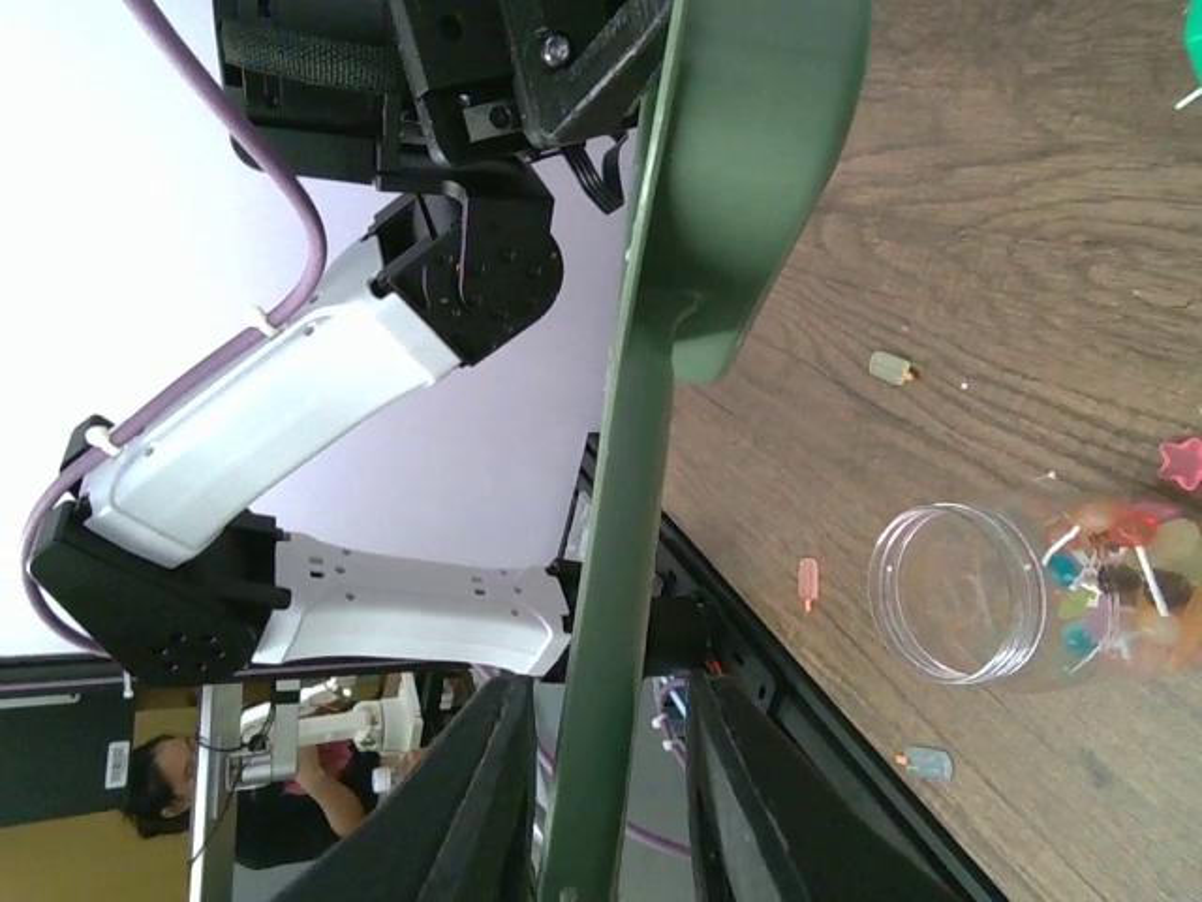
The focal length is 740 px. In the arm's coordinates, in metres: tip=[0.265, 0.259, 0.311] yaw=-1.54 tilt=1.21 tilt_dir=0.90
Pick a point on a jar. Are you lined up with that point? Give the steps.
Jar: at (1045, 587)
Spot straight below the gripper: (609, 715)
Offset right in the picture ≈ -0.061 m, ignoring height (the point only appears right of the landing spot because of the viewpoint)
Offset up in the picture ≈ 0.021 m
Picture right, in the arm's axes = (cos(yaw), sin(yaw)) = (cos(-1.54), sin(-1.54)) = (0.031, -1.000)
Picture up, in the arm's axes = (-sin(yaw), cos(yaw)) = (1.000, 0.031)
Move = offset right * picture right + offset up * picture up = -0.061 * (0.031, -1.000) + 0.021 * (1.000, 0.031) = (0.019, 0.062) m
New position = tip + move = (0.265, 0.259) + (0.019, 0.062) = (0.284, 0.321) m
Length of the move = sqrt(0.019^2 + 0.062^2) = 0.065 m
Lined up (within 0.02 m)? 0.065 >= 0.02, so no
